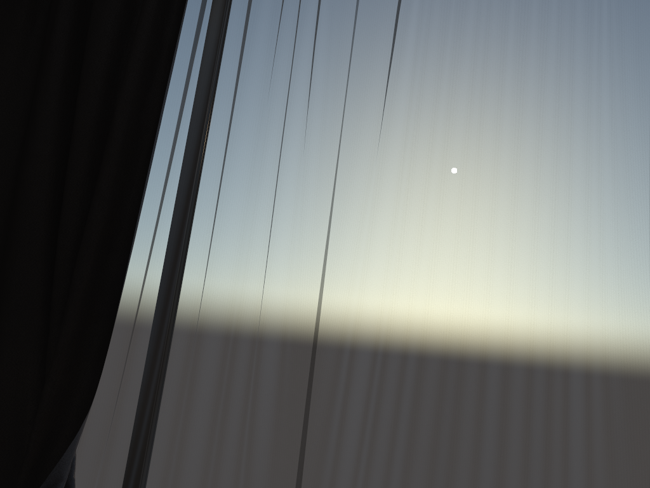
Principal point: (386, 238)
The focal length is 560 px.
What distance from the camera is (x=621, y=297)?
5.78 feet

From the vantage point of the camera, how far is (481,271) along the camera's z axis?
6.28 ft

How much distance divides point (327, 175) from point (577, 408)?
117 cm

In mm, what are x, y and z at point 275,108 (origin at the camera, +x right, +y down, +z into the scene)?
(-440, -515, 2225)

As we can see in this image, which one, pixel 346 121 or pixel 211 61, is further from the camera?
pixel 211 61

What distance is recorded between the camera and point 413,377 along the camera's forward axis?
1.84m

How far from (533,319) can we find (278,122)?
1.23 m

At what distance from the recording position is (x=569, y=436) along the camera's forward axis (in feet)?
5.71

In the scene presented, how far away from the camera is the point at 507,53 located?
82.1 inches

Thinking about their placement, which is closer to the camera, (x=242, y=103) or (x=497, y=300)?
(x=497, y=300)

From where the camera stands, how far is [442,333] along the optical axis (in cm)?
189

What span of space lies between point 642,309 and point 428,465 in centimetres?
84

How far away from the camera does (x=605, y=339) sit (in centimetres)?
178

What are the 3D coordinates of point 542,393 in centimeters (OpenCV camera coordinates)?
(49, 49, 176)

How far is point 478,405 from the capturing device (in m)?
1.83

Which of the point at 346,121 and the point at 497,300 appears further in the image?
the point at 346,121

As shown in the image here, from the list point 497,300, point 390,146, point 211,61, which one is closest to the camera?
point 497,300

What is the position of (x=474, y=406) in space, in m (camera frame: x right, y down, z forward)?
(0.29, 0.55, 1.83)

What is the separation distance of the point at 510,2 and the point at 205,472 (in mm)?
2064

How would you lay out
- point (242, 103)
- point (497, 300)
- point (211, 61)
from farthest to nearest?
point (211, 61) → point (242, 103) → point (497, 300)

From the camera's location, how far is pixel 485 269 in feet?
6.32

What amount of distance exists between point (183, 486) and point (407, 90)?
5.38 ft

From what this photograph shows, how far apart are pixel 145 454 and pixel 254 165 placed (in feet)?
3.75
